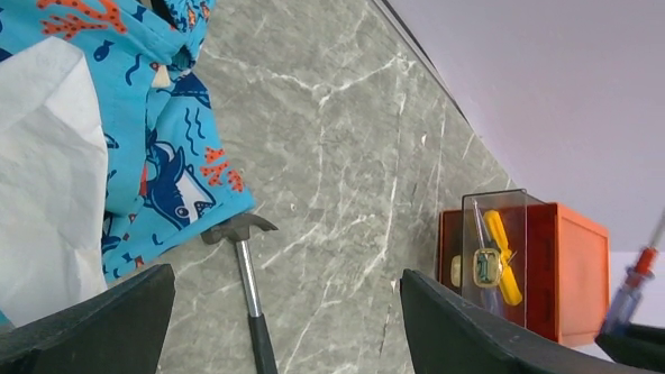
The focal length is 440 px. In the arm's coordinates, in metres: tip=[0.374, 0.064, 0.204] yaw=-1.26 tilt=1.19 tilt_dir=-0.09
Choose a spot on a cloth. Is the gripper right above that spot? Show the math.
Cloth: pixel (27, 160)
Where the gripper would land: (92, 279)
Gap right in the picture ~ -0.056 m
Gap up in the picture ~ 0.055 m
Picture right, in the arm's axes = (cos(yaw), sin(yaw)) = (cos(-1.26), sin(-1.26)) = (0.306, -0.952)
Picture up, in the arm's axes = (-sin(yaw), cos(yaw)) = (0.952, 0.306)
Move = gap right * picture right + gap up * picture up = -0.056 * (0.306, -0.952) + 0.055 * (0.952, 0.306) = (0.035, 0.070) m
New position = tip + move = (0.374, 0.064) + (0.035, 0.070) = (0.409, 0.134) m
Length of the move = sqrt(0.035**2 + 0.070**2) = 0.078 m
Lined up (within 0.02 m)? 0.078 >= 0.02, so no
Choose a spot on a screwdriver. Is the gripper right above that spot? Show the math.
Screwdriver: pixel (626, 300)
Where the gripper would land: (92, 279)
Gap right in the picture ~ 0.396 m
Gap up in the picture ~ -0.010 m
Picture right, in the arm's axes = (cos(yaw), sin(yaw)) = (cos(-1.26), sin(-1.26)) = (0.306, -0.952)
Picture up, in the arm's axes = (-sin(yaw), cos(yaw)) = (0.952, 0.306)
Move = gap right * picture right + gap up * picture up = 0.396 * (0.306, -0.952) + (-0.010) * (0.952, 0.306) = (0.112, -0.380) m
New position = tip + move = (0.374, 0.064) + (0.112, -0.380) = (0.486, -0.316) m
Length of the move = sqrt(0.112**2 + (-0.380)**2) = 0.396 m
Lined up (within 0.02 m)? 0.396 >= 0.02, so no
